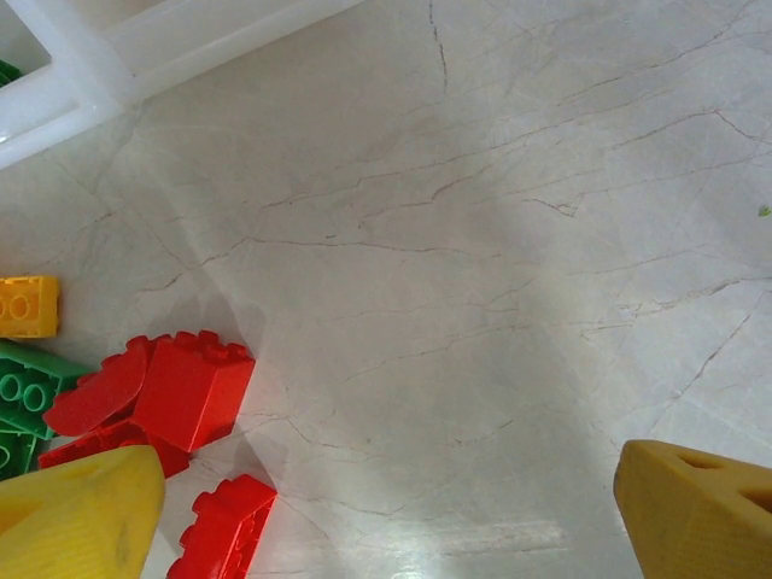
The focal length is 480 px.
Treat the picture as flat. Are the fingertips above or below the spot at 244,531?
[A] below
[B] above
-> B
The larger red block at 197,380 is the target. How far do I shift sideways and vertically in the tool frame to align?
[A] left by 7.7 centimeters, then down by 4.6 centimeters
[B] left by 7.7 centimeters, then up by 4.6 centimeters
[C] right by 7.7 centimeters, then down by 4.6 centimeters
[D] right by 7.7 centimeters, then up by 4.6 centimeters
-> A
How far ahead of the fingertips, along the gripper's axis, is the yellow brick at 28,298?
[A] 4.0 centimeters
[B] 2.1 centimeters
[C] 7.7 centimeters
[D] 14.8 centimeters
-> D
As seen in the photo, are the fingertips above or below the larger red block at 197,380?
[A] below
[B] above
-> A
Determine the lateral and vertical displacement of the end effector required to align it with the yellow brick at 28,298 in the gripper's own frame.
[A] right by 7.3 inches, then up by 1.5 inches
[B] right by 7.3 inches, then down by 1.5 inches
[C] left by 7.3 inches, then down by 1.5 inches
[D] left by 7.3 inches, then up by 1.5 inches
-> C
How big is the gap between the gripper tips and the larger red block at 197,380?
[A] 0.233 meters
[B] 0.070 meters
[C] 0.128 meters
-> C
